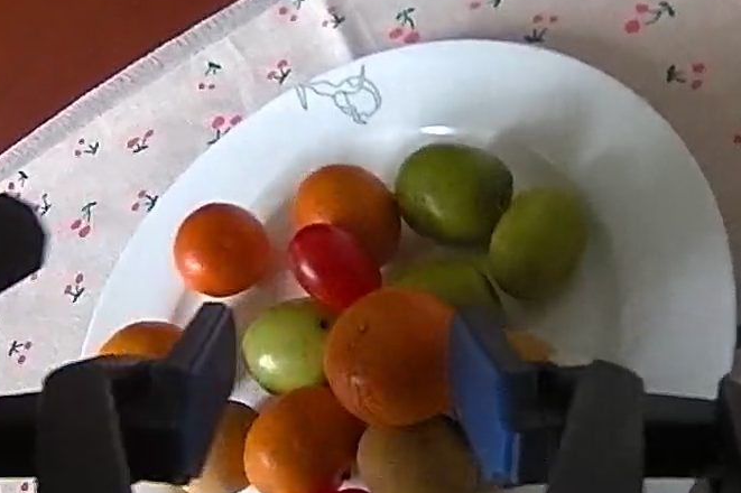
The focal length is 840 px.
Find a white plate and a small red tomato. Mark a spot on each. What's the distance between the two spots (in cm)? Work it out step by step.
White plate: pixel (648, 301), depth ≈ 19.2 cm
Small red tomato: pixel (331, 266), depth ≈ 21.1 cm
Offset in the image plane ≈ 7.9 cm
Depth offset = 21.1 - 19.2 = 1.9 cm
Straight-line distance = sqrt(offset in the image plane^2 + depth offset^2) = sqrt(7.9^2 + 1.9^2) = 8.1 cm
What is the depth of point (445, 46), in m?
0.274
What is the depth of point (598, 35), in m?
0.268
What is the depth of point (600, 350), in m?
0.194
